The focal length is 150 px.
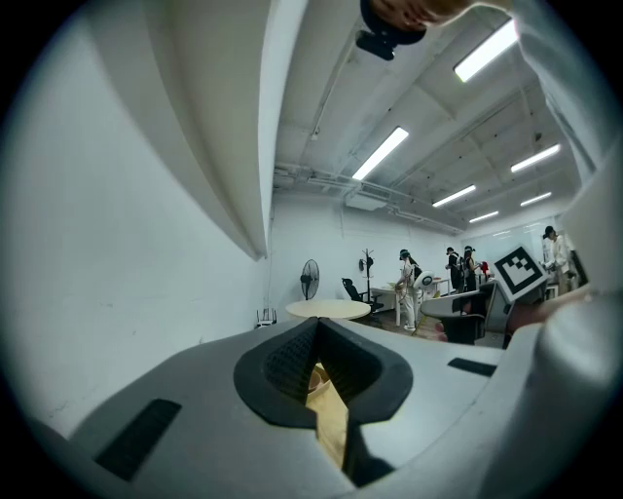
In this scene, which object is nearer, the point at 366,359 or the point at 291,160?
the point at 366,359

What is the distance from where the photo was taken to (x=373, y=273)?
3.72 metres

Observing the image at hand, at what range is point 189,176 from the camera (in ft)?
0.92

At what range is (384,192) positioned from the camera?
11.087ft

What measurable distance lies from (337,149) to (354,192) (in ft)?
4.10

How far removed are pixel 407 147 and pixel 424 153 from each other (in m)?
0.45

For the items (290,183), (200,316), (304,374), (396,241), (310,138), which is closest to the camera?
(304,374)

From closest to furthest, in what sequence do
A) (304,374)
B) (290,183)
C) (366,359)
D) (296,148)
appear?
(366,359) < (304,374) < (296,148) < (290,183)

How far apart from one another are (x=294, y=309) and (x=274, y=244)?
1.92m

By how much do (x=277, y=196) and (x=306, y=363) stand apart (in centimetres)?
379.9

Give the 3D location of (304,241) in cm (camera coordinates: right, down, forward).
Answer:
(-19.6, -18.0, 343.7)

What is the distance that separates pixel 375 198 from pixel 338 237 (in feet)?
4.40

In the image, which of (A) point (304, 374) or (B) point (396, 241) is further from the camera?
(B) point (396, 241)

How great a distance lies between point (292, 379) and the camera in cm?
7.1

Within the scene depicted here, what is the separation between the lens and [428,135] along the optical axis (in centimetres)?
173.8

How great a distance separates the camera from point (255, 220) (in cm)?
92.1

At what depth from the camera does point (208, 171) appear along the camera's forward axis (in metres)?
0.38

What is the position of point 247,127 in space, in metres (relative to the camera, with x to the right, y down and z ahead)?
(-0.155, -0.292, 0.276)

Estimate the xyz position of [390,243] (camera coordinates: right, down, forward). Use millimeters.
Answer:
(2347, -170, 4099)

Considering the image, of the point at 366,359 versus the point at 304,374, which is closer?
the point at 366,359

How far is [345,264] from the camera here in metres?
3.58

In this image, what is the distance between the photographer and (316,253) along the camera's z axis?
135.57 inches

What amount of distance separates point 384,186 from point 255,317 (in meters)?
3.87
